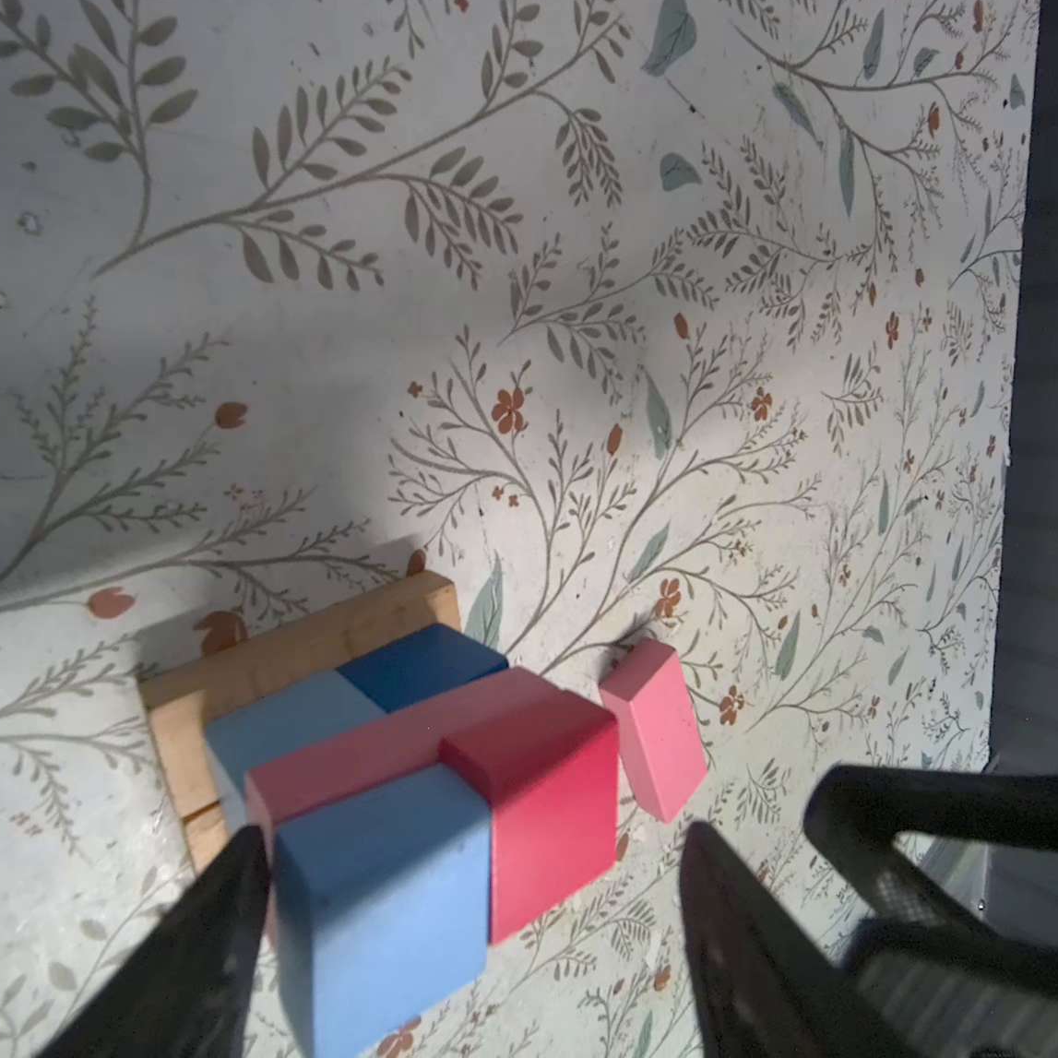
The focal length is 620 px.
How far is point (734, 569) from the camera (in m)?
0.270
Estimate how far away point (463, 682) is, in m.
0.134
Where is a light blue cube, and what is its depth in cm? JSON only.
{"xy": [383, 863], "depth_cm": 8.8}
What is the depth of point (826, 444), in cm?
30.5
